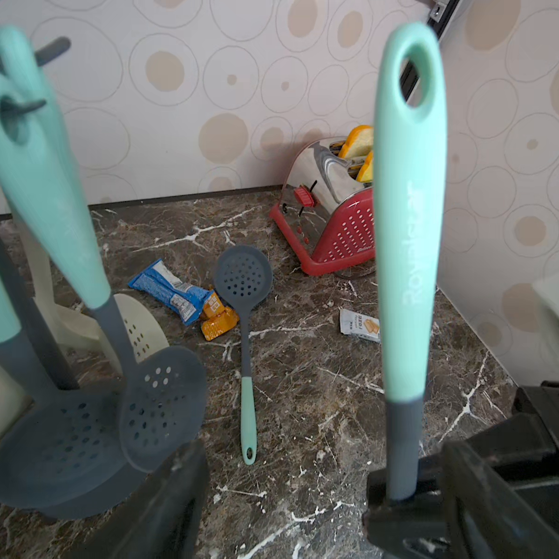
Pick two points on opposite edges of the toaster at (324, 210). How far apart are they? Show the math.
Real span ≈ 23.6 cm
Edges: (301, 149), (346, 267)
Span in pixels = √((346 − 301)² + (267 − 149)²) = 126 px
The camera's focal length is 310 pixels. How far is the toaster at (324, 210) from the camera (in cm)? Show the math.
Depth = focal length × real span ÷ span in pixels = 310 × 23.6 ÷ 126 = 58.1 cm
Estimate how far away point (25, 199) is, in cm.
10.1
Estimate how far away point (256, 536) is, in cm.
37.4
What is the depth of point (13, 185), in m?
0.097
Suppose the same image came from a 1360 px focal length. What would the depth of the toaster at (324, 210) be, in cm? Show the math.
Depth = focal length × real span ÷ span in pixels = 1360 × 23.6 ÷ 126 = 254.7 cm
